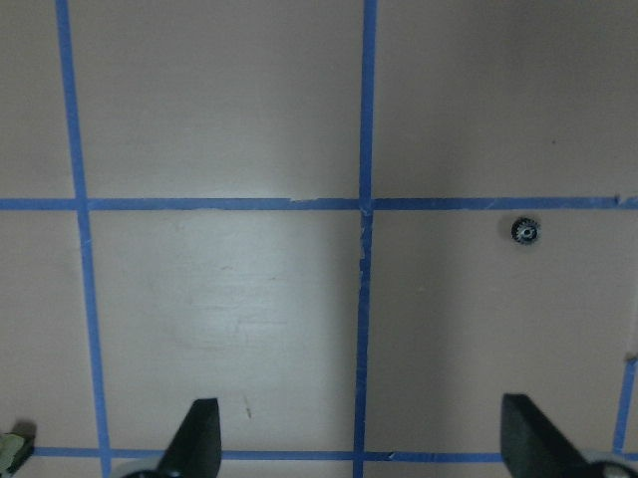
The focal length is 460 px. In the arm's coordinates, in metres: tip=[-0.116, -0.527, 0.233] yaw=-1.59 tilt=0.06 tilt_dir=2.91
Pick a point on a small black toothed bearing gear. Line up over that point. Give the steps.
Small black toothed bearing gear: at (525, 229)
Going straight down, the gripper lands at: (341, 260)
Offset right in the picture: about 0.153 m
Offset up in the picture: about 0.026 m
Picture right, in the arm's axes = (cos(yaw), sin(yaw)) = (cos(-1.59), sin(-1.59)) = (-0.019, -1.000)
Picture up, in the arm's axes = (-sin(yaw), cos(yaw)) = (1.000, -0.019)
Move = offset right * picture right + offset up * picture up = 0.153 * (-0.019, -1.000) + 0.026 * (1.000, -0.019) = (0.023, -0.153) m
New position = tip + move = (-0.116, -0.527) + (0.023, -0.153) = (-0.093, -0.680) m
Length of the move = sqrt(0.023^2 + (-0.153)^2) = 0.155 m
Lined up to begin with (within 0.02 m)? 0.155 >= 0.02, so no
